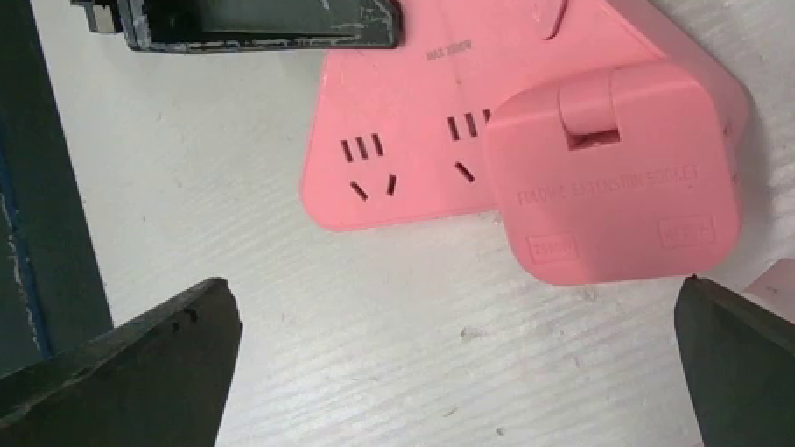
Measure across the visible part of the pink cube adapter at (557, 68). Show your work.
Real size ≈ 10.2 cm
Endpoints: (404, 38), (749, 107)
Size in the image = √((749 − 404)² + (107 − 38)²) = 352 px
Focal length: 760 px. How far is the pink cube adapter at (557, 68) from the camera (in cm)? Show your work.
Distance from the camera = focal length × real size ÷ size in the image = 760 × 10.2 ÷ 352 = 22.0 cm
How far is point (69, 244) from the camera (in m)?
0.389
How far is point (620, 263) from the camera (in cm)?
21.0
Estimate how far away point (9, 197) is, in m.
0.416
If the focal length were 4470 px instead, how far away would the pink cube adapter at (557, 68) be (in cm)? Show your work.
Distance from the camera = focal length × real size ÷ size in the image = 4470 × 10.2 ÷ 352 = 129.5 cm
